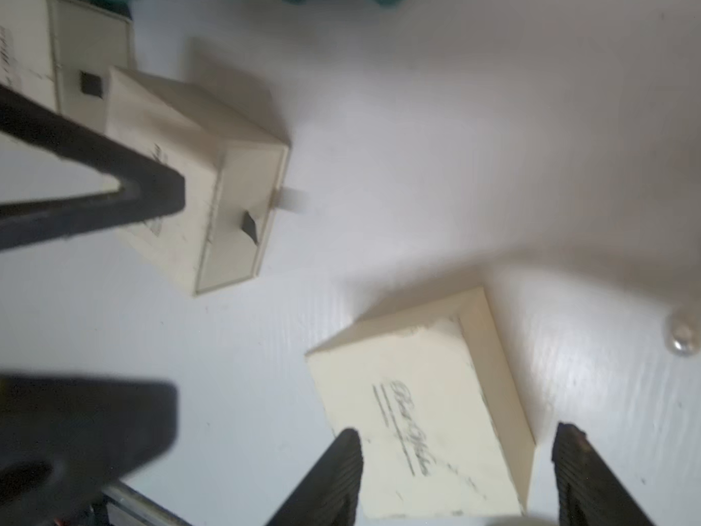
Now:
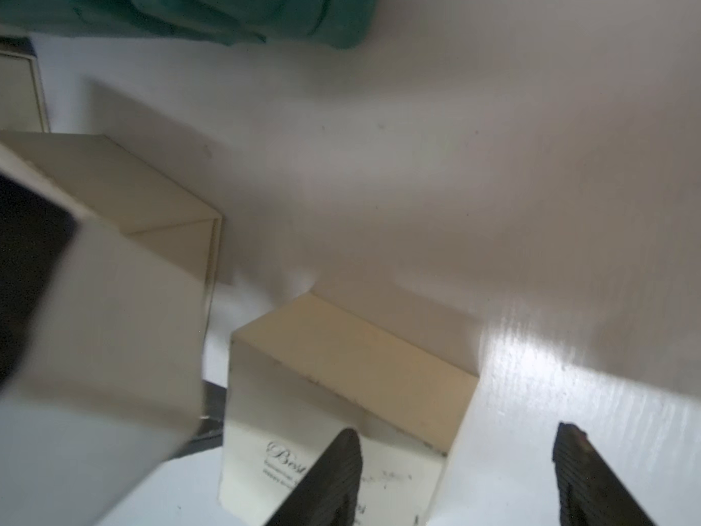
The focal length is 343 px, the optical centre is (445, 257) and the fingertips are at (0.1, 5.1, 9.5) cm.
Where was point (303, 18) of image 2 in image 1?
out of view
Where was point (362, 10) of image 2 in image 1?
out of view
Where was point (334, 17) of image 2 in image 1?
out of view
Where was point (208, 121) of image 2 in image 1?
[275, 68]
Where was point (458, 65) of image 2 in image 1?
[471, 20]
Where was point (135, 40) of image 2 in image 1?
out of view
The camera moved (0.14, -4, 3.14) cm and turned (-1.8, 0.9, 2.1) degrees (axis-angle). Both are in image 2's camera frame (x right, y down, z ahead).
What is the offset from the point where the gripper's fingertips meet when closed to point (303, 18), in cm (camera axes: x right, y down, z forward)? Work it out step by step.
Match in image 1: out of view, so can't triangulate
Estimated depth ~ 8.8 cm
Right of the camera ~ -3.7 cm
Down from the camera ~ -5.7 cm
From the fingertips = (right, down, depth) - fingertips = (-3.7, -5.7, 8.8) - (0.1, 5.1, 9.5) = (-3.8, -10.8, -0.7) cm
Would the fingertips close on that exact spot? no
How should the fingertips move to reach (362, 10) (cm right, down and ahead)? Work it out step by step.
Match in image 1: out of view, so can't triangulate
Estimated depth ~ 9.7 cm
Right of the camera ~ -2.4 cm
Down from the camera ~ -6.5 cm
From the fingertips = (right, down, depth) - fingertips = (-2.4, -6.5, 9.7) - (0.1, 5.1, 9.5) = (-2.5, -11.6, 0.2) cm
Would the fingertips close on that exact spot? no
